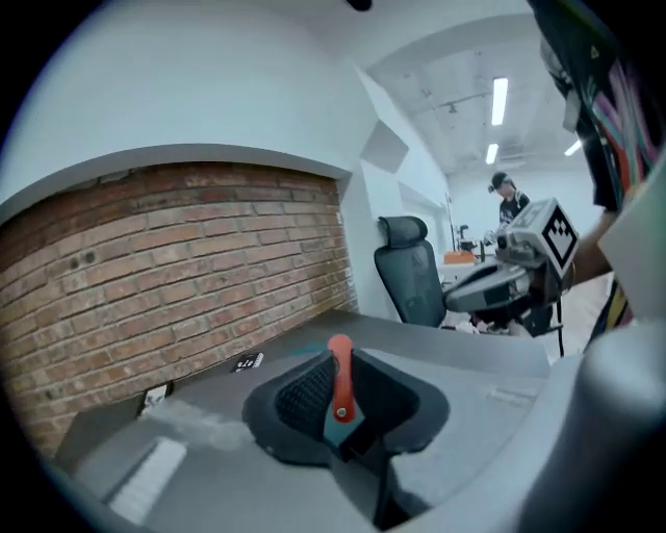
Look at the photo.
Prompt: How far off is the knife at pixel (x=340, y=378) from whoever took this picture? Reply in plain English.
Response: The knife at pixel (x=340, y=378) has a depth from the camera of 3.9 inches.

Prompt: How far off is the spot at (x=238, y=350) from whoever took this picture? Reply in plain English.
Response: The spot at (x=238, y=350) has a depth from the camera of 18.1 inches.

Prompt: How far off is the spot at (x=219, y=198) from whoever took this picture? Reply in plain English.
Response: The spot at (x=219, y=198) has a depth from the camera of 17.0 inches.

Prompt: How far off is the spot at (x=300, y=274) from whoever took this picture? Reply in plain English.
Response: The spot at (x=300, y=274) has a depth from the camera of 25.7 inches.

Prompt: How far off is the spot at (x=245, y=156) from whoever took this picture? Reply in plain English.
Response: The spot at (x=245, y=156) has a depth from the camera of 16.2 inches.

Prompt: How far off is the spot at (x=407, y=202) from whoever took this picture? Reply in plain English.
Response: The spot at (x=407, y=202) has a depth from the camera of 58.1 inches.

